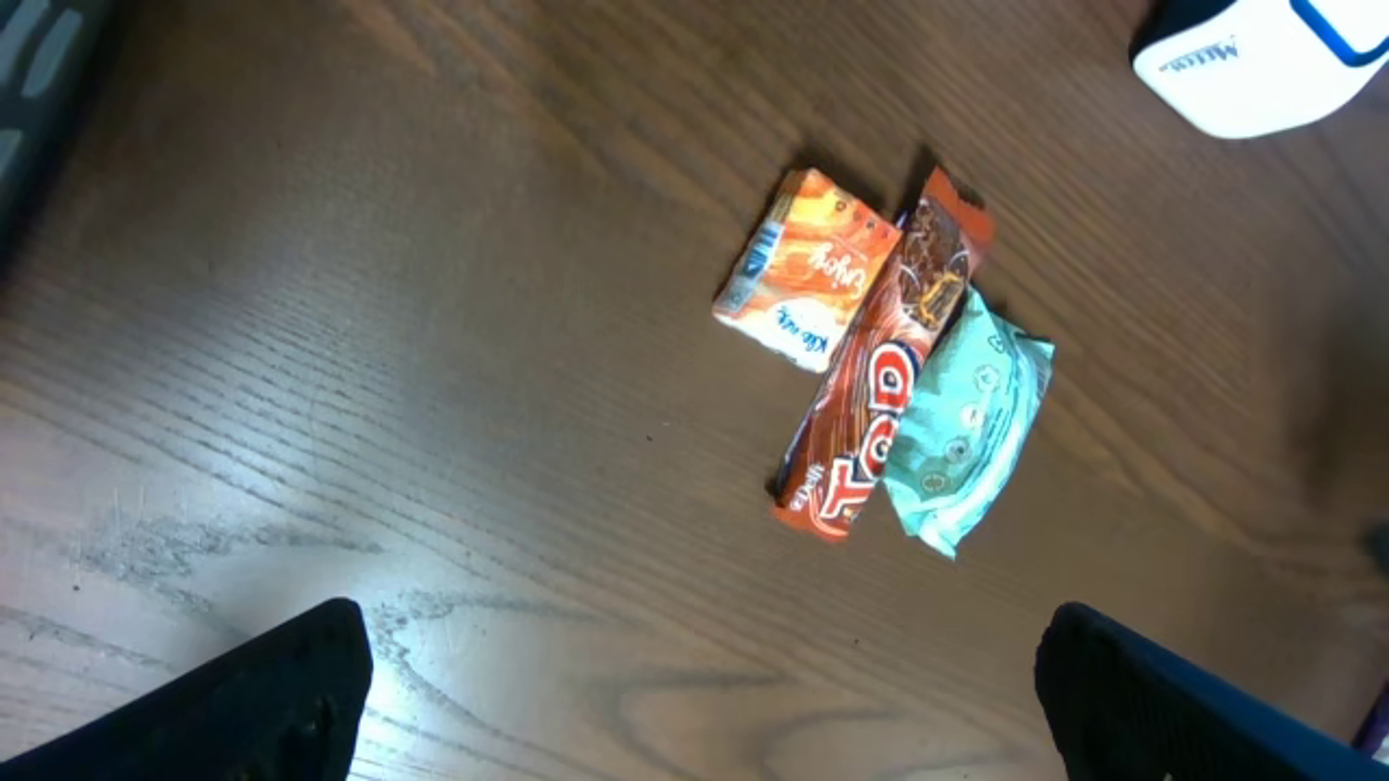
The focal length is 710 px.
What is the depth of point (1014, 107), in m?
0.339
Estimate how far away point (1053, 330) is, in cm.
37.8
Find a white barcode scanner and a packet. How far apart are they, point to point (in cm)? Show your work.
White barcode scanner: pixel (1255, 63), depth ≈ 31.2 cm
Packet: pixel (836, 456), depth ≈ 33.3 cm
Gap in the image plane ≈ 25.6 cm
Depth gap = 33.3 - 31.2 = 2.1 cm
Distance = sqrt(gap in the image plane^2 + depth gap^2) = sqrt(25.6^2 + 2.1^2) = 25.7 cm
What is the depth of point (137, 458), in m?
0.264
